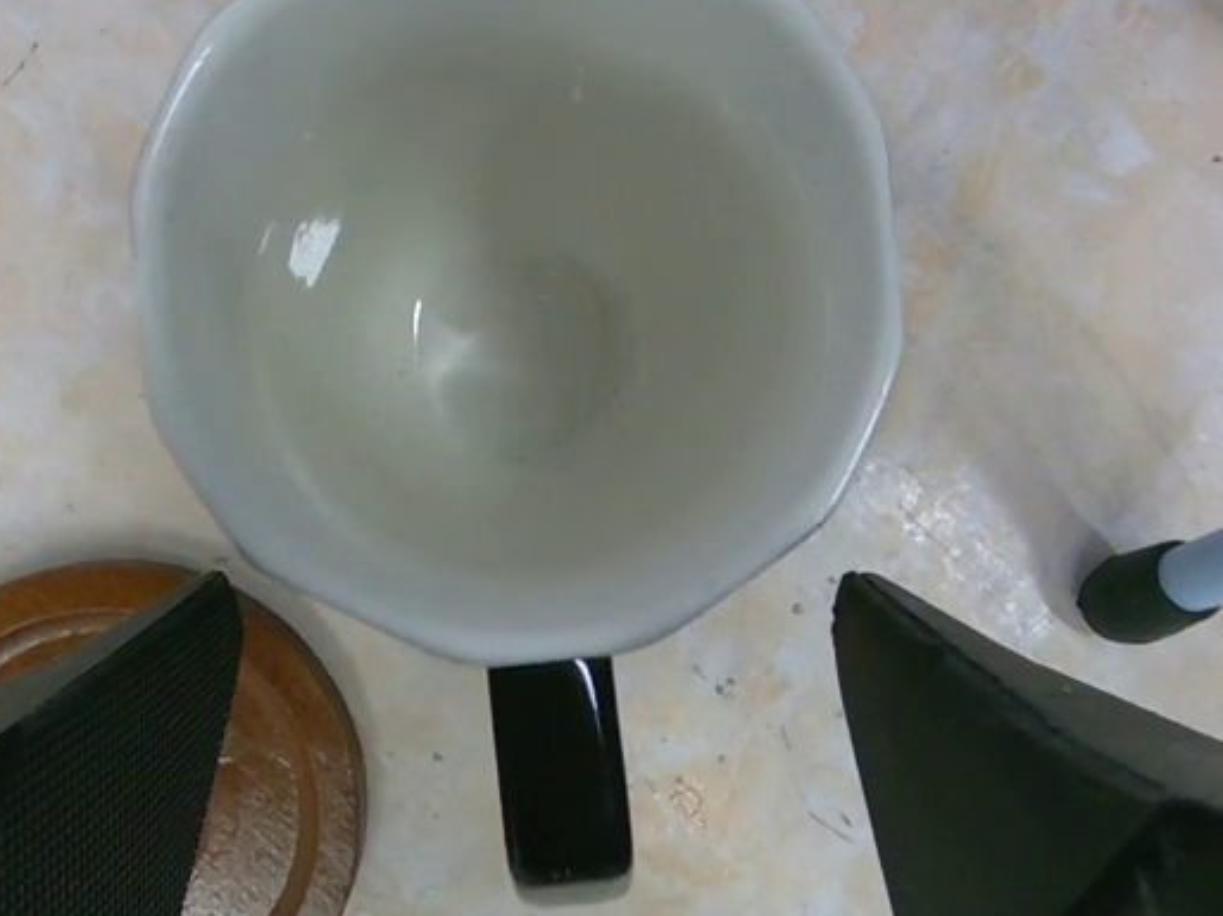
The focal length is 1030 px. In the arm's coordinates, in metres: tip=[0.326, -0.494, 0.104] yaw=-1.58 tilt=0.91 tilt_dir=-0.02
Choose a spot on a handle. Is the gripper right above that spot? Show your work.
Handle: pixel (572, 822)
Where the gripper would land: (535, 599)
Offset right in the picture: about 0.004 m
Offset up in the picture: about -0.024 m
Picture right, in the arm's axes = (cos(yaw), sin(yaw)) = (cos(-1.58), sin(-1.58)) = (-0.009, -1.000)
Picture up, in the arm's axes = (-sin(yaw), cos(yaw)) = (1.000, -0.009)
Move = offset right * picture right + offset up * picture up = 0.004 * (-0.009, -1.000) + (-0.024) * (1.000, -0.009) = (-0.024, -0.004) m
Target = tip + move = (0.326, -0.494) + (-0.024, -0.004) = (0.302, -0.498) m
Distance to move = sqrt((-0.024)^2 + (-0.004)^2) = 0.024 m
Lined up (within 0.02 m)? 0.024 >= 0.02, so no
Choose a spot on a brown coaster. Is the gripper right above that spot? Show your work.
Brown coaster: pixel (284, 824)
Where the gripper would land: (535, 599)
Offset right in the picture: about -0.053 m
Offset up in the picture: about -0.054 m
Picture right, in the arm's axes = (cos(yaw), sin(yaw)) = (cos(-1.58), sin(-1.58)) = (-0.009, -1.000)
Picture up, in the arm's axes = (-sin(yaw), cos(yaw)) = (1.000, -0.009)
Move = offset right * picture right + offset up * picture up = -0.053 * (-0.009, -1.000) + (-0.054) * (1.000, -0.009) = (-0.054, 0.053) m
Target = tip + move = (0.326, -0.494) + (-0.054, 0.053) = (0.272, -0.441) m
Distance to move = sqrt((-0.054)^2 + 0.053^2) = 0.076 m
Lined up (within 0.02 m)? 0.076 >= 0.02, so no
